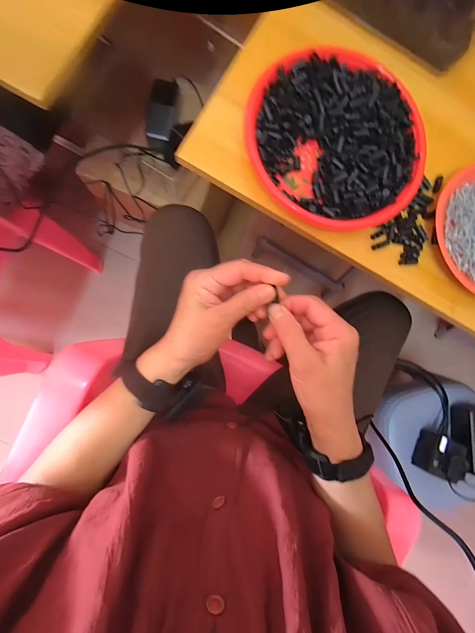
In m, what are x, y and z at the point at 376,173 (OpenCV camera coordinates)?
(0.178, -0.183, 0.352)

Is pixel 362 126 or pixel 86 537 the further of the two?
pixel 362 126

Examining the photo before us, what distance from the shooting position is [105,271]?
0.818 m

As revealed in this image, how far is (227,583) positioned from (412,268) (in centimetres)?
40.2

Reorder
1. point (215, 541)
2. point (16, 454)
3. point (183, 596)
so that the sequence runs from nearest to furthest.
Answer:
point (183, 596)
point (215, 541)
point (16, 454)

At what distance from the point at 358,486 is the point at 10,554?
0.917 feet

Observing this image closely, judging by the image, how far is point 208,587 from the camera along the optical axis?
0.199 meters

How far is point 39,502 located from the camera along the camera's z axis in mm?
227

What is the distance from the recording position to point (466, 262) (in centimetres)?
38.1

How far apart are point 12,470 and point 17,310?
52.9cm

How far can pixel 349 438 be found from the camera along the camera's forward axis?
0.790 feet

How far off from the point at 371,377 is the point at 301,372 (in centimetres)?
30.3

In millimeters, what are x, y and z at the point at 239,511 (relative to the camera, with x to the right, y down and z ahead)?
(2, 174, 245)

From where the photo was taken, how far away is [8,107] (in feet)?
1.352

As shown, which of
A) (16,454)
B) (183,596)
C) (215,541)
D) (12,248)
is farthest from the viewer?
(12,248)

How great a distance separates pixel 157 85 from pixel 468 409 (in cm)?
91.9

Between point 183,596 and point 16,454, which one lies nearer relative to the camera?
point 183,596

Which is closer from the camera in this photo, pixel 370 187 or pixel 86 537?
pixel 86 537

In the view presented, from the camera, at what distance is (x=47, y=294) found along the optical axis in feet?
2.411

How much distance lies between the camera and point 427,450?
0.553 metres

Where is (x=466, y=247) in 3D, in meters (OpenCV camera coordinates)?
(0.314, -0.095, 0.378)

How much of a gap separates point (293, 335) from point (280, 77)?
1.110ft

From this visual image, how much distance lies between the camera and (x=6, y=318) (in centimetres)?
69.3
